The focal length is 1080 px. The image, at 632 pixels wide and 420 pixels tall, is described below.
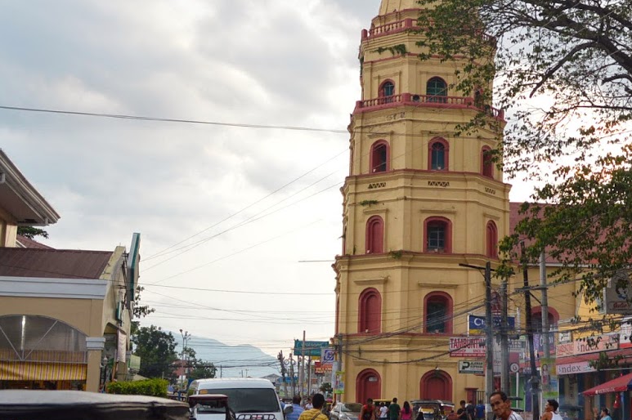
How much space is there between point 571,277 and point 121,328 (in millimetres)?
20572

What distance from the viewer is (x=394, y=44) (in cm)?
6283

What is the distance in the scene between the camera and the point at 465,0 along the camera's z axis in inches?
1147

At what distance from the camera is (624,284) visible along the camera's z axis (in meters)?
28.7

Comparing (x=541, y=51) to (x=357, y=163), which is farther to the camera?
(x=357, y=163)

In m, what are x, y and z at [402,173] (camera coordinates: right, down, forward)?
(5.00, -2.10, 61.77)

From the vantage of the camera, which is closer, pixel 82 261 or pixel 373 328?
pixel 82 261

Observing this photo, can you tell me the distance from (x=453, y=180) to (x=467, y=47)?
106 ft

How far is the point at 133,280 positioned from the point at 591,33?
93.1ft

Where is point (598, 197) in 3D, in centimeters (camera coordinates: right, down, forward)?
(716, -32, 2679)

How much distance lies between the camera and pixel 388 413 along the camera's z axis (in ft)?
180

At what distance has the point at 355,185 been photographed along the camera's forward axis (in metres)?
64.2

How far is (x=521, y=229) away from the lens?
91.5 ft

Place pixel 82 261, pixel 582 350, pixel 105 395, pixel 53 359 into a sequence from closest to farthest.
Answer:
1. pixel 105 395
2. pixel 53 359
3. pixel 82 261
4. pixel 582 350

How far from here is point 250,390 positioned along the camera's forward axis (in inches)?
989

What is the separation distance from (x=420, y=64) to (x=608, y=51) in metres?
34.4

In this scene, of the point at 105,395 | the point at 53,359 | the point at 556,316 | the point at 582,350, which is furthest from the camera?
the point at 556,316

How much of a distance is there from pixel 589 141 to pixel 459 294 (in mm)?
34879

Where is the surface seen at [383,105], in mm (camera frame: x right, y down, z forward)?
(4002, -6180, 63153)

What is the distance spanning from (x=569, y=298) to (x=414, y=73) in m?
17.1

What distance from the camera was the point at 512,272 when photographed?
28.8 metres

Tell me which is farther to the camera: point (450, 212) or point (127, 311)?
point (450, 212)

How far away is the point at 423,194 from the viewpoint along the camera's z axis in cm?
6212
